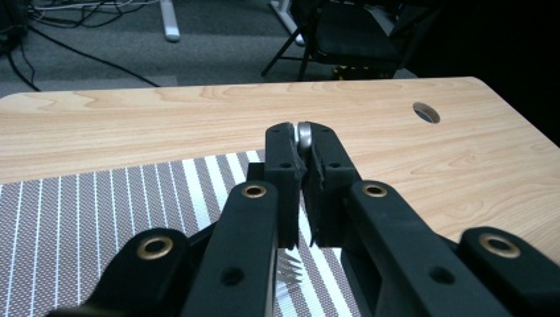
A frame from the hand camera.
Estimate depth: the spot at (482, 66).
Seen from the camera, the spot at (482, 66) lies at a depth of 119.8 centimetres.

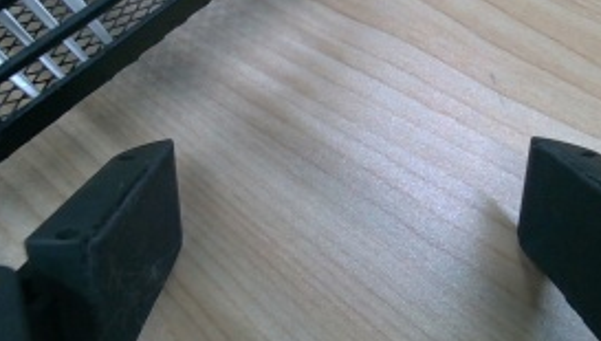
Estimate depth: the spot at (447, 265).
Seen from the camera, the spot at (447, 265) lies at a depth of 13.2 centimetres.

